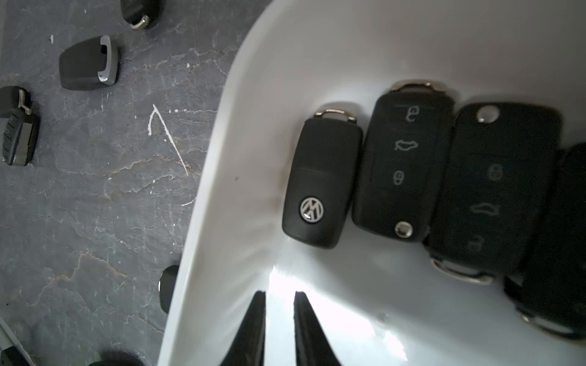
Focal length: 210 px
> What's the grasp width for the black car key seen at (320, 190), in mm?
32 millimetres
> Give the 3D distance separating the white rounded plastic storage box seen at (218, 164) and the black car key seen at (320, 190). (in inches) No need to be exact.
2 inches
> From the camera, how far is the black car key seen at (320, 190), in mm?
104 millimetres
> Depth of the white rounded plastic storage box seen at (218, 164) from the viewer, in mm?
73 millimetres
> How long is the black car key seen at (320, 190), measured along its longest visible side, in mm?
61 millimetres
